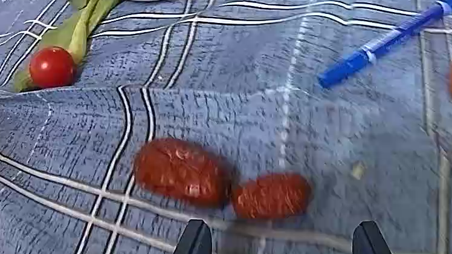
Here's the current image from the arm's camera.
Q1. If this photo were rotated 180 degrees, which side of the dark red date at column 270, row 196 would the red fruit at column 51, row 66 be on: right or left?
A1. right

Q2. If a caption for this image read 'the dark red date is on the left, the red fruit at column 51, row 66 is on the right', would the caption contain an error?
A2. yes

